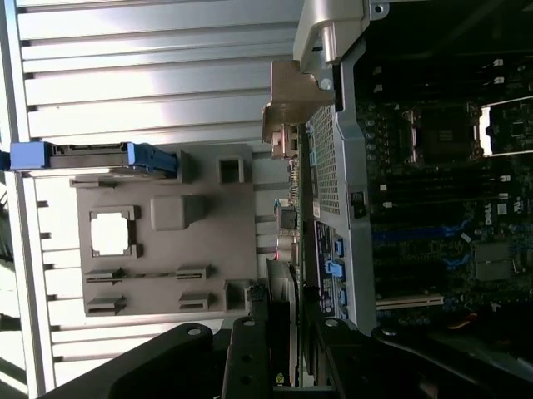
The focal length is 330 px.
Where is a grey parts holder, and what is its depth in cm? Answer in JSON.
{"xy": [158, 215], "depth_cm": 26.6}
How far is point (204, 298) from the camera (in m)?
0.390
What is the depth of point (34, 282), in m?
0.414
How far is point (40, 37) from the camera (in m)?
0.407
